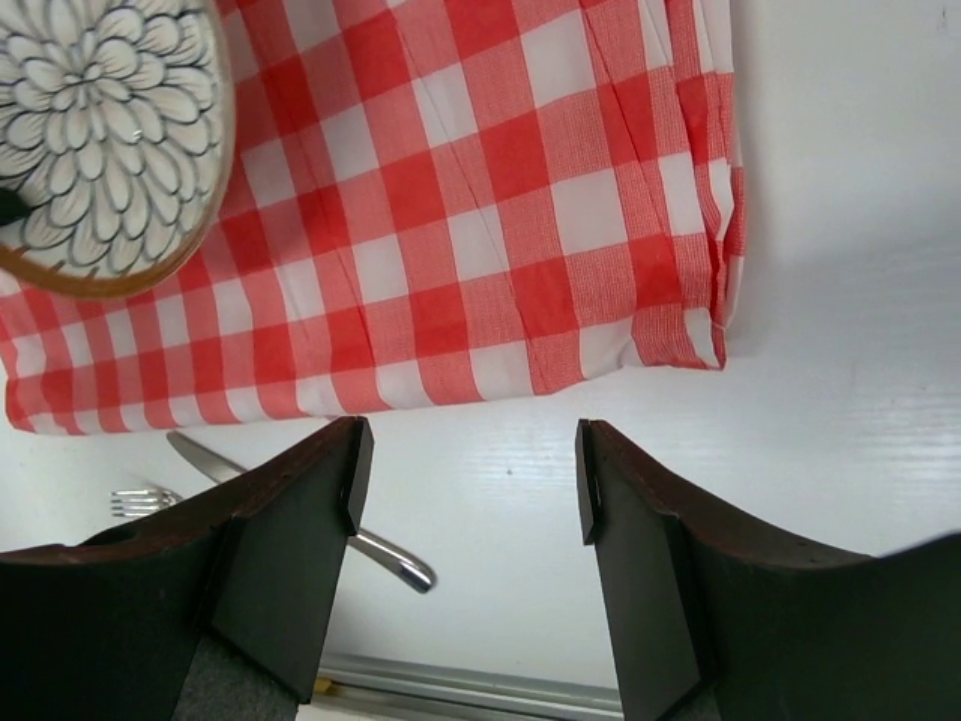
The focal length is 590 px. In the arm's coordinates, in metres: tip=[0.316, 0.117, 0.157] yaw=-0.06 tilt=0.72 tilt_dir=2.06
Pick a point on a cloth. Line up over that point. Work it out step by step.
Cloth: at (485, 199)
Going straight down, the gripper lands at: (598, 332)
Offset right in the image ~ -0.059 m
Offset up in the image ~ 0.055 m
Image right, in the arm's axes = (cos(yaw), sin(yaw)) = (cos(-0.06), sin(-0.06)) = (0.998, -0.060)
Image up, in the arm's axes = (-sin(yaw), cos(yaw)) = (0.060, 0.998)
Move = offset right * image right + offset up * image up = -0.059 * (0.998, -0.060) + 0.055 * (0.060, 0.998) = (-0.056, 0.058) m
Target = tip + move = (0.316, 0.117) + (-0.056, 0.058) = (0.260, 0.175) m
Length of the move = sqrt((-0.056)**2 + 0.058**2) = 0.081 m
Lined up before moving (within 0.02 m)? 0.081 >= 0.02, so no
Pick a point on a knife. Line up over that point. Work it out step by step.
Knife: at (212, 464)
Going straight down, the gripper lands at: (598, 332)
Offset right in the image ~ -0.278 m
Offset up in the image ~ -0.127 m
Image right, in the arm's axes = (cos(yaw), sin(yaw)) = (cos(-0.06), sin(-0.06)) = (0.998, -0.060)
Image up, in the arm's axes = (-sin(yaw), cos(yaw)) = (0.060, 0.998)
Move = offset right * image right + offset up * image up = -0.278 * (0.998, -0.060) + (-0.127) * (0.060, 0.998) = (-0.285, -0.110) m
Target = tip + move = (0.316, 0.117) + (-0.285, -0.110) = (0.031, 0.007) m
Length of the move = sqrt((-0.285)**2 + (-0.110)**2) = 0.305 m
Lined up before moving (within 0.02 m)? 0.305 >= 0.02, so no
